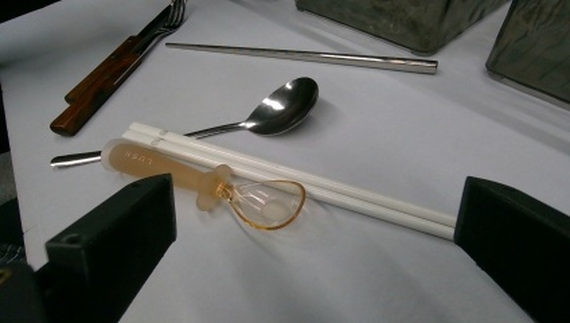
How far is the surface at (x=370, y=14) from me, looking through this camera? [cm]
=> 21.7cm
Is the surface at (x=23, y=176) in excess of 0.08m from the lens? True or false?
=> true
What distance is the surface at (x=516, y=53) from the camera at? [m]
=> 0.162m
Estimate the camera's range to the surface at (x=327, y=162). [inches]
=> 6.3in
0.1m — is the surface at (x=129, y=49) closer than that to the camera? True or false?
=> false
